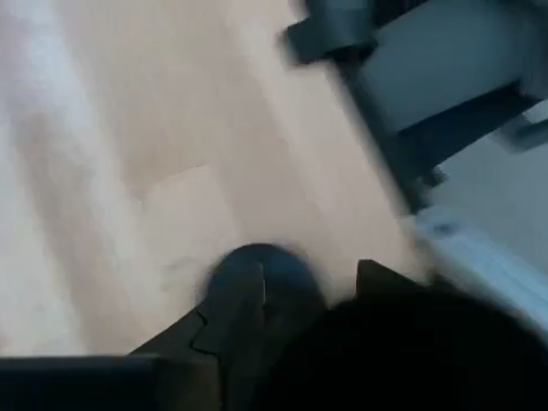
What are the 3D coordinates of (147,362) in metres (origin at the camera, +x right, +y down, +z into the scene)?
(-0.013, 0.016, 0.036)

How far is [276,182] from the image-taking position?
0.211 metres

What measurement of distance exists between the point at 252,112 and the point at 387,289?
15.4 centimetres

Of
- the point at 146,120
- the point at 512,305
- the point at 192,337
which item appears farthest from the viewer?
the point at 146,120

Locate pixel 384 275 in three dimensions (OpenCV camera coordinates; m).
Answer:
(0.029, 0.018, 0.096)

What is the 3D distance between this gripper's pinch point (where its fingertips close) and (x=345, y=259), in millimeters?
103

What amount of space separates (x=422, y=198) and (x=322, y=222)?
0.064 m

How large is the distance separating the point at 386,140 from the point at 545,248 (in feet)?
2.333

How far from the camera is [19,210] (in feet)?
0.624

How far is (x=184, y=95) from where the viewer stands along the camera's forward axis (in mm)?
213

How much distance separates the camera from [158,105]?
210mm

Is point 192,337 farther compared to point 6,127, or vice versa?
point 6,127

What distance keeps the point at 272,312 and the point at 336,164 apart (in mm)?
91

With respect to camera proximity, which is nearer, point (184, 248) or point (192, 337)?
point (192, 337)

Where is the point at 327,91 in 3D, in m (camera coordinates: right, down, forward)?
(0.032, -0.069, 0.224)

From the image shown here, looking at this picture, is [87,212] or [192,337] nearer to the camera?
[192,337]

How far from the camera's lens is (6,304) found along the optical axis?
0.182 metres

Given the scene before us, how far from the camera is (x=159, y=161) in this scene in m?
0.204

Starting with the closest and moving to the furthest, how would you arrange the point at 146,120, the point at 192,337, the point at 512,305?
the point at 192,337
the point at 512,305
the point at 146,120

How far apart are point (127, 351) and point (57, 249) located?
63 millimetres

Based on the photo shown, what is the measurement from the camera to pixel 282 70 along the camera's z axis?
0.223 m

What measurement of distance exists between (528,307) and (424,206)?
73 millimetres

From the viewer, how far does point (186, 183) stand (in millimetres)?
204

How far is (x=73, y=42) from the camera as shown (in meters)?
0.210

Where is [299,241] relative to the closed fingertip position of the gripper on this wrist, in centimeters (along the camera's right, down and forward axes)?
(0.5, 0.0, 9.7)

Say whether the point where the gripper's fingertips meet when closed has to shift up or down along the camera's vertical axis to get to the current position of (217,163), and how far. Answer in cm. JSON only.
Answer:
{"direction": "up", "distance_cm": 4.4}

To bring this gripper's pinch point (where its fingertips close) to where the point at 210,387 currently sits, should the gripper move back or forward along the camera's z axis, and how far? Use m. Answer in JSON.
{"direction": "back", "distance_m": 0.056}
